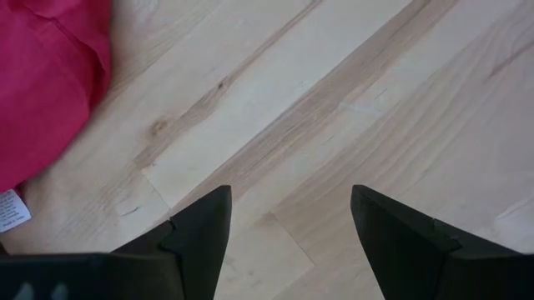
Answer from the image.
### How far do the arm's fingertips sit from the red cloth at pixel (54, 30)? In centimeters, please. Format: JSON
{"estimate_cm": 19.8}

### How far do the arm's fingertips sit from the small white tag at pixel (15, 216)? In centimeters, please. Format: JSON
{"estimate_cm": 23.9}

